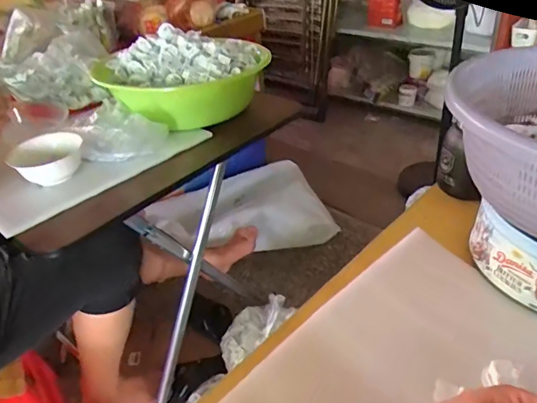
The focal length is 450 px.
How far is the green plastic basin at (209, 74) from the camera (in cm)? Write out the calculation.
Edges: (93, 63), (252, 98)
Physical span ≈ 32.7 cm
Span in pixels = √((252 - 93)² + (98 - 63)²) = 163 px
Depth = focal length · physical span / span in pixels = 450 · 32.7 / 163 = 90.3 cm
